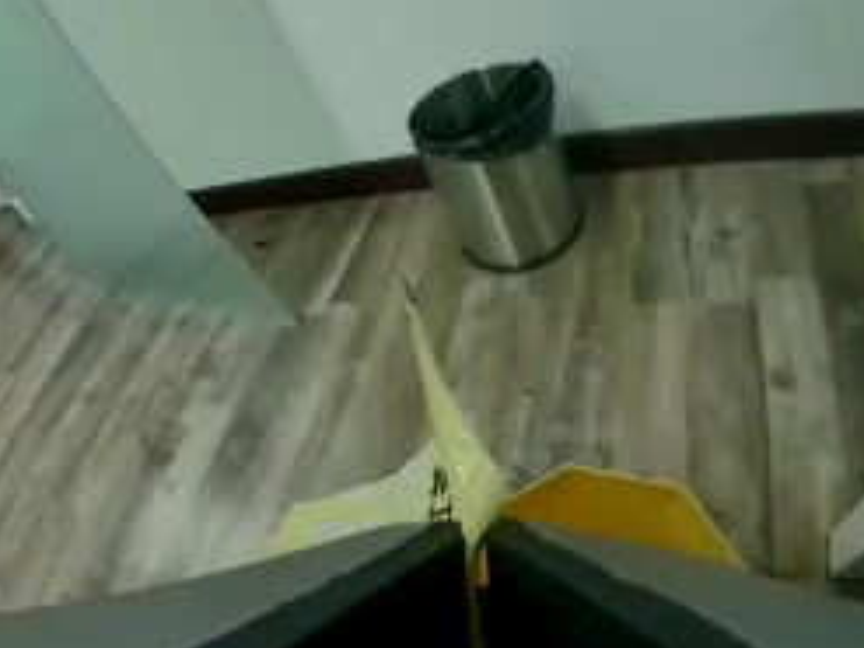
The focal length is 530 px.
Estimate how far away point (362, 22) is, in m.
0.939
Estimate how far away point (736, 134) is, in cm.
92.3
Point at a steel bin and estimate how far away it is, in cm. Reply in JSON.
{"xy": [498, 169], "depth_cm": 80.0}
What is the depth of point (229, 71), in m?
1.087
